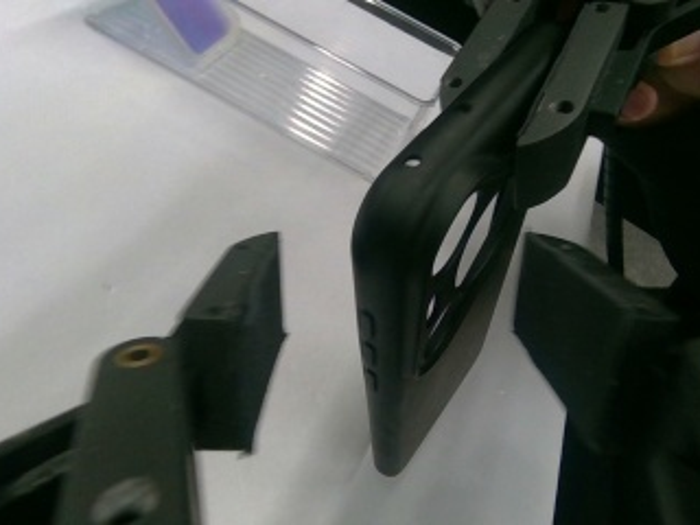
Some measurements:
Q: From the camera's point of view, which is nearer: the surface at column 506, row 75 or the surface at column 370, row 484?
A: surface at column 506, row 75
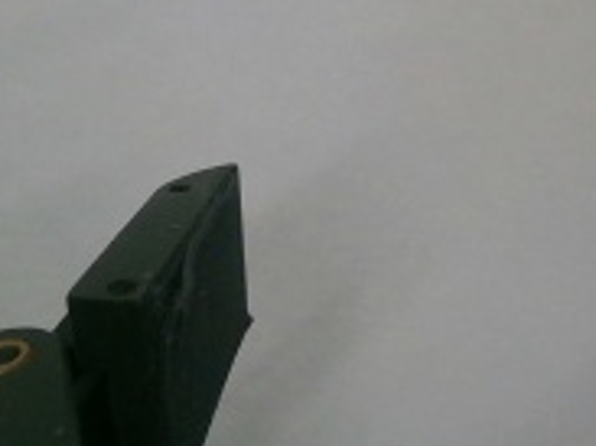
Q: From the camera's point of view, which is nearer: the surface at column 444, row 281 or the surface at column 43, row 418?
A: surface at column 43, row 418
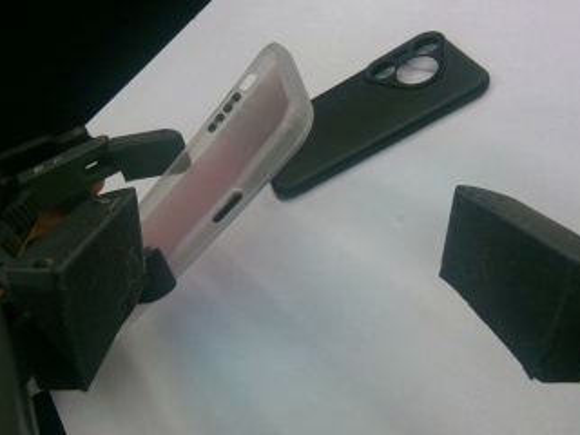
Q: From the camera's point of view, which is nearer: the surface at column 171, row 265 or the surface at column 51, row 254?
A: surface at column 51, row 254
